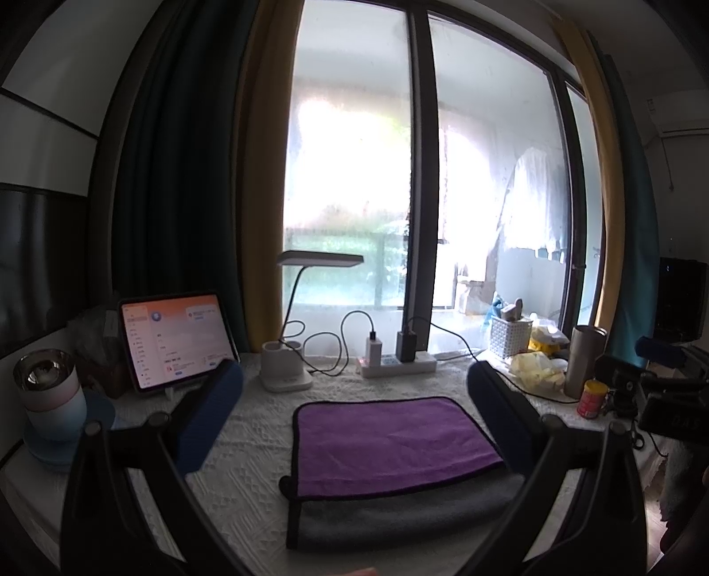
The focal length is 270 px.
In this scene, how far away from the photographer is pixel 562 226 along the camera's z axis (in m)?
0.943

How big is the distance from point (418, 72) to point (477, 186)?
1.455 ft

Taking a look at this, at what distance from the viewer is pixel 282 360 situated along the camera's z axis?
0.530 m

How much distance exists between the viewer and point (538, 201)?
2.901 feet

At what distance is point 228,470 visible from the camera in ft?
0.858

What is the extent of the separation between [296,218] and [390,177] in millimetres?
302

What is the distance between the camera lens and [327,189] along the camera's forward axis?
0.724m

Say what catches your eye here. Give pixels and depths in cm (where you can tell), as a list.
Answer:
- power strip (396,365): 60.0 cm
- white textured tablecloth (248,478): 25.8 cm
- tablet (175,339): 44.3 cm
- desk lamp (288,367): 53.7 cm
- saucer (52,455)
- purple towel (390,443): 35.2 cm

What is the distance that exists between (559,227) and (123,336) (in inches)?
59.40

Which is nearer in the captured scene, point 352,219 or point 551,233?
point 352,219

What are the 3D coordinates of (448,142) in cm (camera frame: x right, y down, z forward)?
(31.0, -46.5, 74.7)

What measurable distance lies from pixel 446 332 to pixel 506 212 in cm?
49.0

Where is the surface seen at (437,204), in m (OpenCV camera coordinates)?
(0.255, -0.246, 0.755)

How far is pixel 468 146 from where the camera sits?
76.6 cm

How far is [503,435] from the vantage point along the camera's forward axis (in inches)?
2.83

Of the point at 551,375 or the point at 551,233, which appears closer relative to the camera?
the point at 551,375

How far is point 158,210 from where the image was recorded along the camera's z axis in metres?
0.492

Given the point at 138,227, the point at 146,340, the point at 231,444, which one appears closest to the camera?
the point at 231,444
